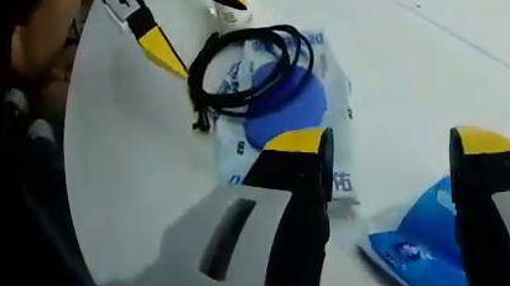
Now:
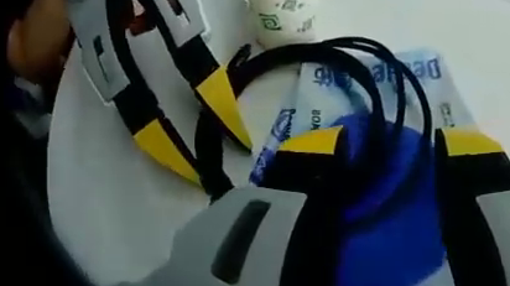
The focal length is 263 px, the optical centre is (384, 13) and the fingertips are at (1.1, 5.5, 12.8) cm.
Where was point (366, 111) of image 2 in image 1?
[278, 59]
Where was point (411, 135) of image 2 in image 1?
[300, 69]
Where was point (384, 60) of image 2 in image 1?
[292, 34]
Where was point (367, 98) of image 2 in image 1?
[279, 53]
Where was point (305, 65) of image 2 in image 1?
[246, 40]
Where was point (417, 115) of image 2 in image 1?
[305, 60]
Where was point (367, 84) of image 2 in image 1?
[281, 46]
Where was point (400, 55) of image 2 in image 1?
[302, 32]
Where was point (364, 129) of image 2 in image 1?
[274, 67]
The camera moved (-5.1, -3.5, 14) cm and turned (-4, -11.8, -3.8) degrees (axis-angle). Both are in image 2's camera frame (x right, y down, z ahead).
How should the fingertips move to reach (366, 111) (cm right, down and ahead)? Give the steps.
Same point in image 1: (278, 59)
Lens distortion: small
With the camera's turn undone = (278, 59) rotated by (4, 11.8, 3.8) degrees = (336, 33)
Parallax in y = 33 - 111 = -78 px
Pixels from centre = 33 - 13 = 20 px
Depth = (focal length * move down - pixels from centre * move ahead) / parallax = (263 * (-3.5) - 20 * 14) / (-78) = (-920.5 - 280) / (-78) = -1200.5 / (-78) = 15.4 cm
Right of the camera ~ -1.1 cm
Down from the camera ~ 6.1 cm
From the fingertips = (right, down, depth) - fingertips = (-1.1, 6.1, 15.4) - (1.1, 5.5, 12.8) = (-2.2, 0.6, 2.6) cm
Between the fingers? no
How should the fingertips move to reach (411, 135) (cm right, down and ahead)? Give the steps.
Same point in image 1: (300, 69)
Lens distortion: too large to triangulate
Depth ~ 14.1 cm
Right of the camera ~ 1.6 cm
Down from the camera ~ 7.1 cm
From the fingertips = (right, down, depth) - fingertips = (1.6, 7.1, 14.1) - (1.1, 5.5, 12.8) = (0.5, 1.6, 1.3) cm
Between the fingers? maybe
